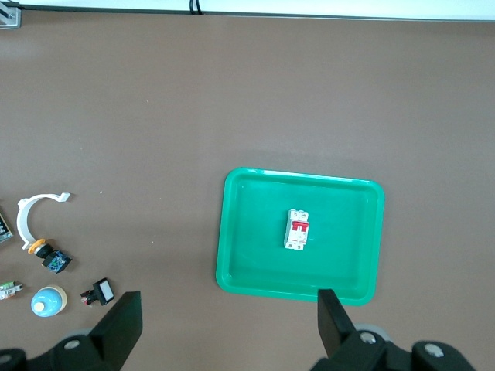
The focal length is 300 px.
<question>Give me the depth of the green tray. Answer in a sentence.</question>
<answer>The green tray appears at a camera distance of 0.647 m.</answer>
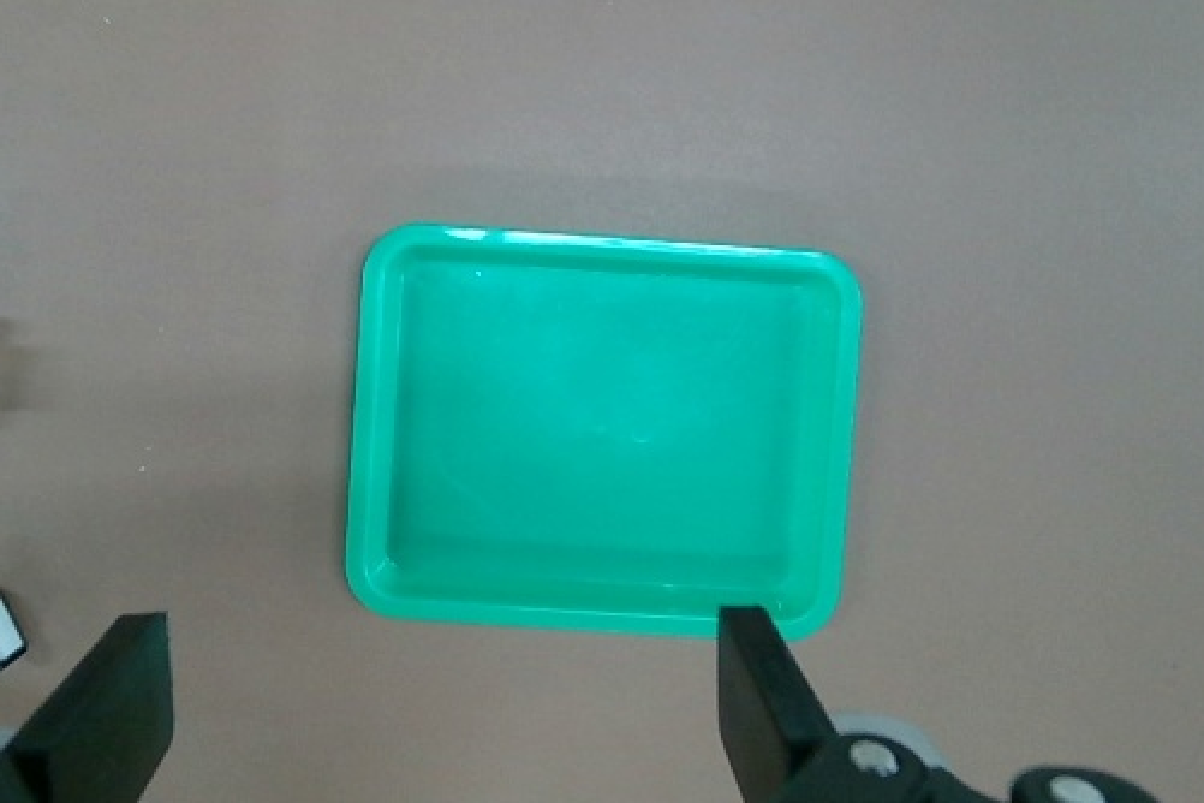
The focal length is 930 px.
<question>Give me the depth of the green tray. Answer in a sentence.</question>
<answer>The green tray appears at a camera distance of 0.646 m.</answer>
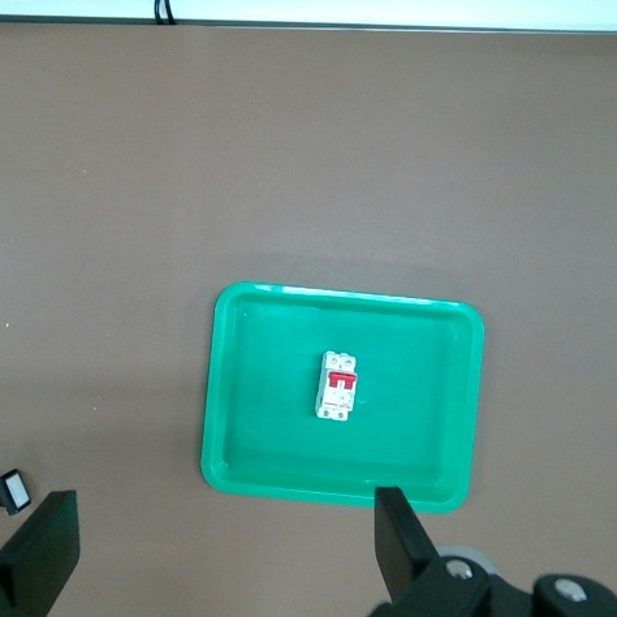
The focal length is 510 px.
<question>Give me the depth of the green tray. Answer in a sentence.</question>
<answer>The green tray appears at a camera distance of 0.647 m.</answer>
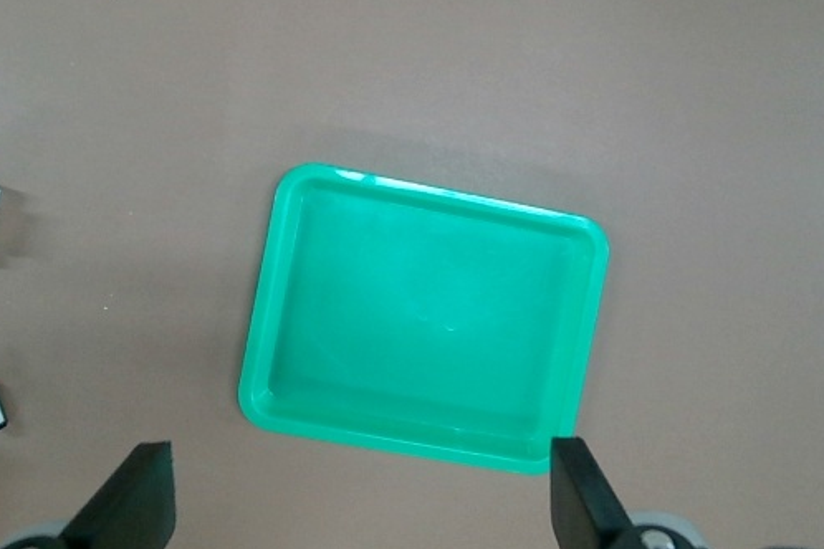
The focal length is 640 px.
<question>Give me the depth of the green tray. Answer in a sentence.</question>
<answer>The green tray appears at a camera distance of 0.653 m.</answer>
